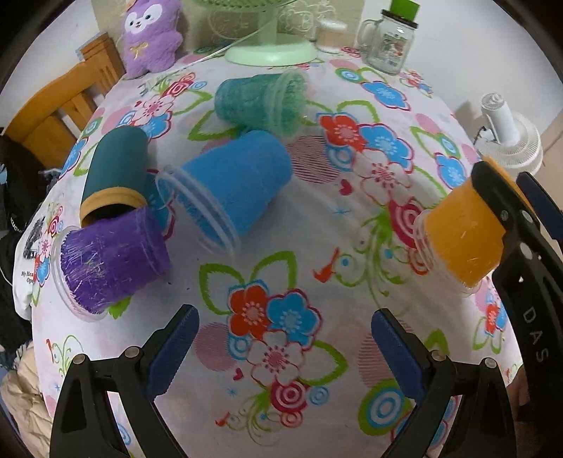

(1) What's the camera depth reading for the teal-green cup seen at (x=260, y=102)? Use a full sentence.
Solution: The teal-green cup seen at (x=260, y=102) appears at a camera distance of 15.3 cm.
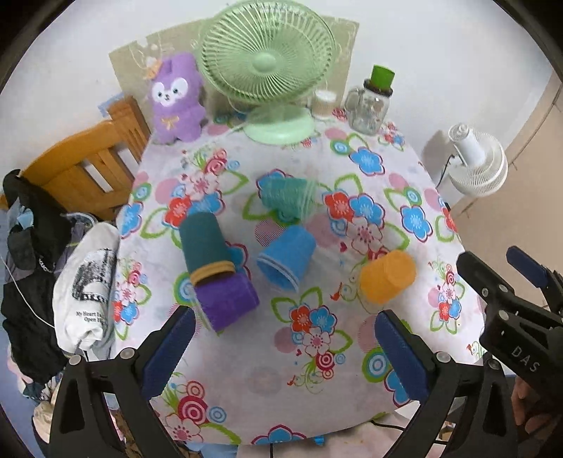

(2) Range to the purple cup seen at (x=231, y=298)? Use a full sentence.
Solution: The distance from the camera to the purple cup seen at (x=231, y=298) comes out to 25.5 cm.
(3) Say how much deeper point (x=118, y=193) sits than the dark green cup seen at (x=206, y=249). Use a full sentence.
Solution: The depth gap between the dark green cup seen at (x=206, y=249) and the farther point (x=118, y=193) is 33.2 cm.
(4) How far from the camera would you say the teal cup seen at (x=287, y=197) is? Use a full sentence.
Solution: Looking through the camera, the teal cup seen at (x=287, y=197) is about 32.2 cm away.
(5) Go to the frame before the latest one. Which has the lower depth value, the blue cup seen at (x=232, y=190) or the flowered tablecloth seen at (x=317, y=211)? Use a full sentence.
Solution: Of the blue cup seen at (x=232, y=190) and the flowered tablecloth seen at (x=317, y=211), nearest the camera position is the blue cup.
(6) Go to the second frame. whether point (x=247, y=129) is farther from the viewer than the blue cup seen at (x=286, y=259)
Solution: Yes.
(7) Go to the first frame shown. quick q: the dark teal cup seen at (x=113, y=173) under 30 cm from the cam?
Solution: Yes.
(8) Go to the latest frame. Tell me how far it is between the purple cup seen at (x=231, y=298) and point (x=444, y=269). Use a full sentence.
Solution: The estimated distance from point (x=444, y=269) to the purple cup seen at (x=231, y=298) is 39.3 cm.
